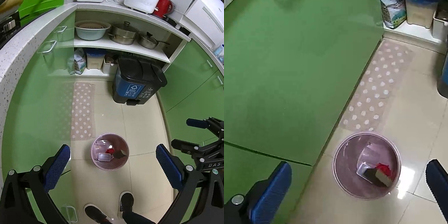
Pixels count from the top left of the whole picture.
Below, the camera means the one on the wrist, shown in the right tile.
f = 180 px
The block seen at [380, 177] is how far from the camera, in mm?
628 mm.

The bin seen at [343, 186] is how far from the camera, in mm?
521 mm.

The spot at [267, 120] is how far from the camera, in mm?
444 mm.

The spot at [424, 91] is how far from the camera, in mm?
815 mm.

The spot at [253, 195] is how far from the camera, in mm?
77 mm.

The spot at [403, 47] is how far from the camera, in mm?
938 mm.

